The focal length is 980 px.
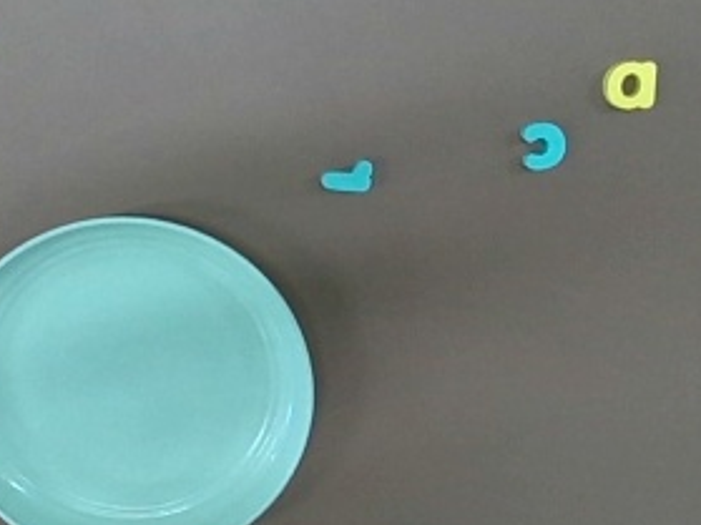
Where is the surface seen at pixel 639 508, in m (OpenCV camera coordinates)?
(0.165, 0.142, 0.594)

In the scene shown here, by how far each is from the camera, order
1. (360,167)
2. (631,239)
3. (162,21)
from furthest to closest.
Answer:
(631,239)
(360,167)
(162,21)

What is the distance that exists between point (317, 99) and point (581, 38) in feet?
0.453

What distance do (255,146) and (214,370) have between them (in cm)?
12.4

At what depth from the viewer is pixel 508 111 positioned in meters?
0.522

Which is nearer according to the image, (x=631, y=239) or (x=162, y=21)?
(x=162, y=21)

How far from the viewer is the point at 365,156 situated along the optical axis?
51.7cm

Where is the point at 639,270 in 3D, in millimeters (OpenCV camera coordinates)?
(154, 4, 555)

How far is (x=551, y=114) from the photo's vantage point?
525mm

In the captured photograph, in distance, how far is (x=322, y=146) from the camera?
1.682 ft

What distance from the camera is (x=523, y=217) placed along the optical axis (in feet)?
1.764

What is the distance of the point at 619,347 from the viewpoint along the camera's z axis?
56.5 centimetres

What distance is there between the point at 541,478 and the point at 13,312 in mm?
313

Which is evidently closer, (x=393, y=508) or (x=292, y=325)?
(x=292, y=325)

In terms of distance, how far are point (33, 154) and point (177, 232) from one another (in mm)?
87

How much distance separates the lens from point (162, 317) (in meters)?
0.520

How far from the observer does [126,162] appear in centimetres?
50.0

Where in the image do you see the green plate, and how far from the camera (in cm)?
(126, 388), 52.7 cm
